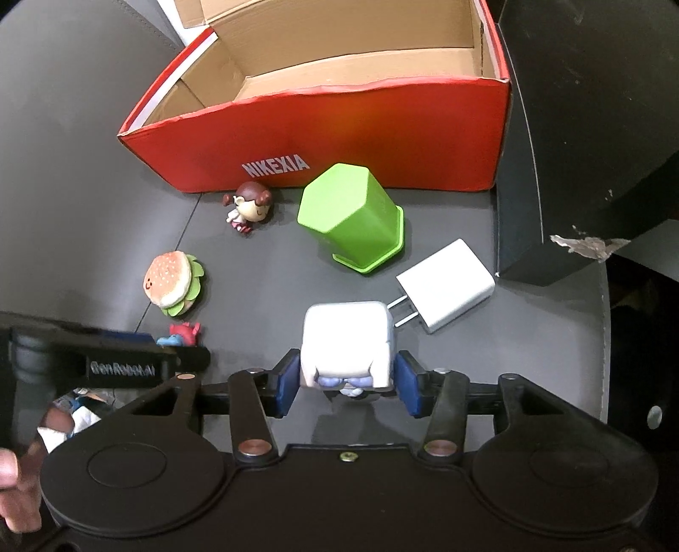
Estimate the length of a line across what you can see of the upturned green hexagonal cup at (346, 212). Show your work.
True size ≈ 6.6 cm
Endpoints: (317, 177), (388, 261)
Apparent size = √((388 − 317)² + (261 − 177)²) = 110 px
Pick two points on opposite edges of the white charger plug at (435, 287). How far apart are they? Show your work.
True size ≈ 3.7 cm
Endpoints: (420, 262), (455, 319)
Apparent size = √((455 − 420)² + (319 − 262)²) = 67 px
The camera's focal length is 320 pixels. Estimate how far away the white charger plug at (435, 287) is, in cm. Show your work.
Depth = focal length × true size ÷ apparent size = 320 × 3.7 ÷ 67 = 17.7 cm
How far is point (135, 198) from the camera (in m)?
0.258
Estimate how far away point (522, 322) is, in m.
0.162
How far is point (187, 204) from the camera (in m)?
0.279
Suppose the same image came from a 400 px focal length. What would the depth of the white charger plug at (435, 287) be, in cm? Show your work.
Depth = focal length × true size ÷ apparent size = 400 × 3.7 ÷ 67 = 22.1 cm
